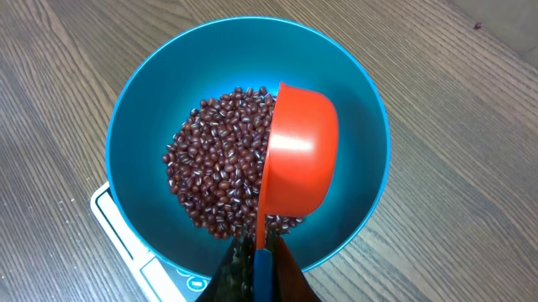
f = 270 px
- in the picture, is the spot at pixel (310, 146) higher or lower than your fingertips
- Higher
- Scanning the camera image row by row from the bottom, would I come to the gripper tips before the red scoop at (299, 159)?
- Yes
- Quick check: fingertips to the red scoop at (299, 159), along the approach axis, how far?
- 2.6 centimetres
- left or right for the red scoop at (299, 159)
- Right
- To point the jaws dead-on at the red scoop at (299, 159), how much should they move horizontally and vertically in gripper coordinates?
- 1.3 centimetres to the right; 2.2 centimetres up
